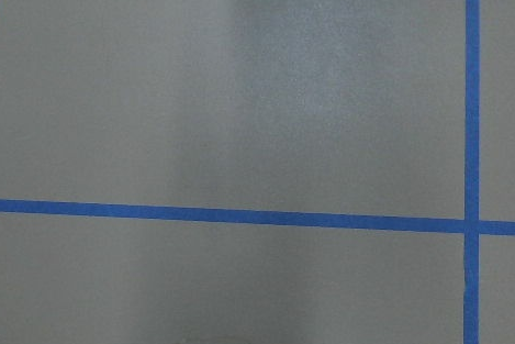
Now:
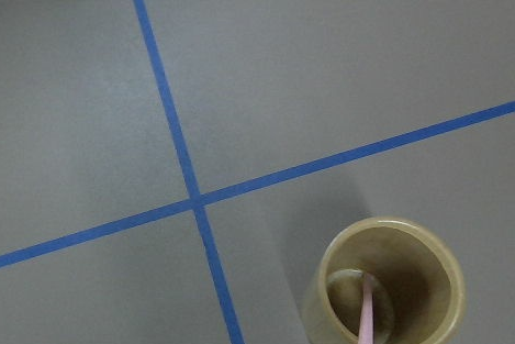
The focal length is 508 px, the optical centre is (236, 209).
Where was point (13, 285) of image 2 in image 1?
[239, 247]
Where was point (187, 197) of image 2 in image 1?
[461, 217]
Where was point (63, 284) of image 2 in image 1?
[292, 266]
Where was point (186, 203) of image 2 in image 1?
[457, 224]
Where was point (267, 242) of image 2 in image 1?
out of view
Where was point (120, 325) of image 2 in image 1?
[342, 336]
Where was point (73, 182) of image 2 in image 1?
[332, 153]
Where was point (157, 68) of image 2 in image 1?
[472, 39]
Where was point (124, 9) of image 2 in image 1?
out of view
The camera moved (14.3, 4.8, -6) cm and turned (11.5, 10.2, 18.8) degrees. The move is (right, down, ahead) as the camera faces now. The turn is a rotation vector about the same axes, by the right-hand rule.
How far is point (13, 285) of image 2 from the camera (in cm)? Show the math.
In image 1: (239, 247)
Lens distortion: small
Corrected for the turn = (239, 247) rotated by (-11.5, -10.2, -18.8) degrees = (178, 364)
Parallax in x = 178 - 13 = 165 px
Pixels from centre = 178 - 236 = -58 px
Depth = (focal length · move right - pixels from centre · move ahead) / parallax = (508 · 14.3 - (-58) · (-6)) / 165 = (7264.4 - 348) / 165 = 6916.4 / 165 = 41.9 cm
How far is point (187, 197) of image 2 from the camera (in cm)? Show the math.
In image 1: (461, 217)
Lens distortion: small
Corrected for the turn = (461, 217) rotated by (-11.5, -10.2, -18.8) degrees = (370, 260)
Parallax in x = 370 - 187 = 183 px
Pixels from centre = 370 - 236 = 134 px
Depth = (focal length · move right - pixels from centre · move ahead) / parallax = (508 · 14.3 - 134 · (-6)) / 183 = (7264.4 - (-804)) / 183 = 8068.4 / 183 = 44.1 cm
